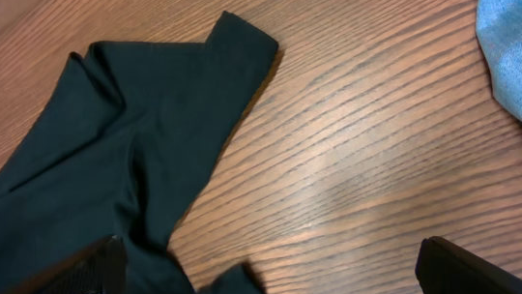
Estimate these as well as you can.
> Distance, please: fingertips to the dark cloth at (103, 175). No need to be exact. Reply in plain English.
The fingertips are 0.31 m from the dark cloth at (103, 175).
